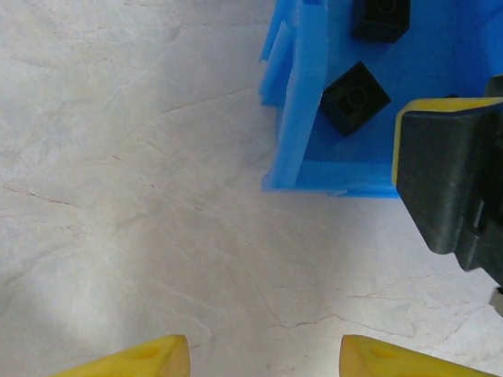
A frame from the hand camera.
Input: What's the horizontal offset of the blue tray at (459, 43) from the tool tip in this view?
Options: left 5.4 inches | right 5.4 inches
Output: right 5.4 inches
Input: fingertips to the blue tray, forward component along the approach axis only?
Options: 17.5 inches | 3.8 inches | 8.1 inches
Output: 8.1 inches
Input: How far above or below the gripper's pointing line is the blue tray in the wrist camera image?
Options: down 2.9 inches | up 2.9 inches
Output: up 2.9 inches
